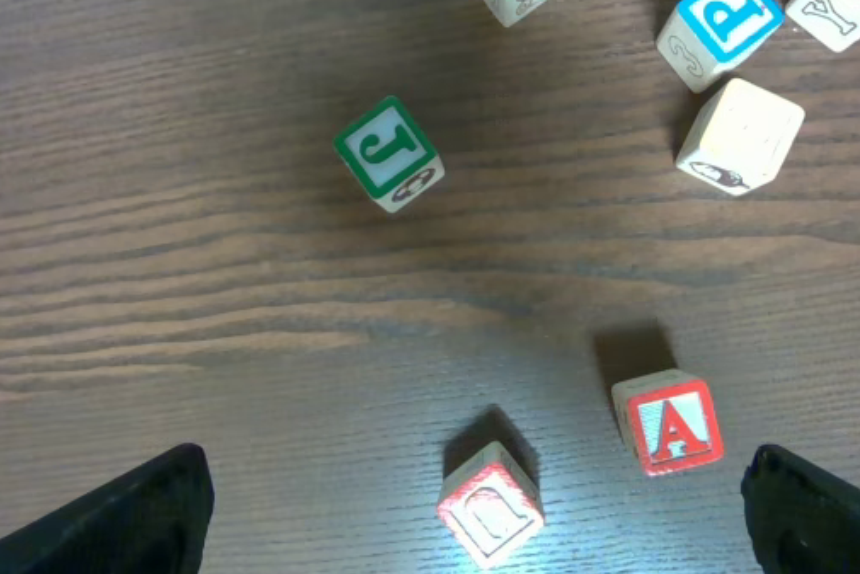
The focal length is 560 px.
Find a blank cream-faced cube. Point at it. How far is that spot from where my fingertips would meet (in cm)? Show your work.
Where the fingertips would meet: pixel (466, 478), depth: about 9.5 cm
Blank cream-faced cube: pixel (734, 150), depth: about 20.2 cm
Forward = object depth - fingertip depth = 20.2 - 9.5 = 10.7 cm
Right of the fingertips: about 9.7 cm
Down from the fingertips: about -8.2 cm
Straight-line distance = sqrt(forward^2 + right^2 + down^2) = sqrt(10.7^2 + 9.7^2 + (-8.2)^2) = 16.6 cm
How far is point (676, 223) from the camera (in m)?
0.23
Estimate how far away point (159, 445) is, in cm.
24.1
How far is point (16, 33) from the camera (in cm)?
25.2
